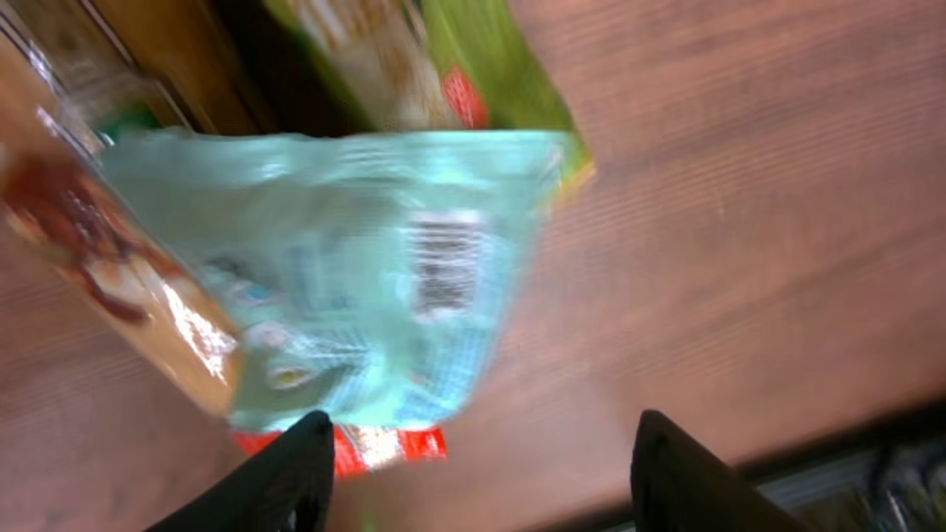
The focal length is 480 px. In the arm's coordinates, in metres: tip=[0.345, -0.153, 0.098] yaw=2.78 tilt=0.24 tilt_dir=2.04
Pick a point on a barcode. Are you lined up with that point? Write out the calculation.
Barcode: pixel (448, 234)
Spot straight below the gripper: (448, 327)
Offset right in the image: about 0.000 m
Offset up in the image: about 0.028 m
Image right, in the arm's axes = (cos(yaw), sin(yaw)) = (cos(2.78), sin(2.78)) = (-0.935, 0.354)
Image up, in the arm's axes = (-sin(yaw), cos(yaw)) = (-0.354, -0.935)
Move = offset right * image right + offset up * image up = 0.000 * (-0.935, 0.354) + 0.028 * (-0.354, -0.935) = (-0.010, -0.026) m
New position = tip + move = (0.345, -0.153) + (-0.010, -0.026) = (0.335, -0.179) m
Length of the move = sqrt((-0.010)^2 + (-0.026)^2) = 0.028 m
Lined up (within 0.02 m)? 0.028 >= 0.02, so no
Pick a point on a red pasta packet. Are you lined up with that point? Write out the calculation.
Red pasta packet: pixel (370, 448)
Spot straight below the gripper: (448, 327)
Offset right in the image: about -0.032 m
Offset up in the image: about -0.102 m
Image right, in the arm's axes = (cos(yaw), sin(yaw)) = (cos(2.78), sin(2.78)) = (-0.935, 0.354)
Image up, in the arm's axes = (-sin(yaw), cos(yaw)) = (-0.354, -0.935)
Move = offset right * image right + offset up * image up = -0.032 * (-0.935, 0.354) + (-0.102) * (-0.354, -0.935) = (0.066, 0.084) m
New position = tip + move = (0.345, -0.153) + (0.066, 0.084) = (0.411, -0.069) m
Length of the move = sqrt(0.066^2 + 0.084^2) = 0.107 m
Lined up (within 0.02 m)? 0.107 >= 0.02, so no
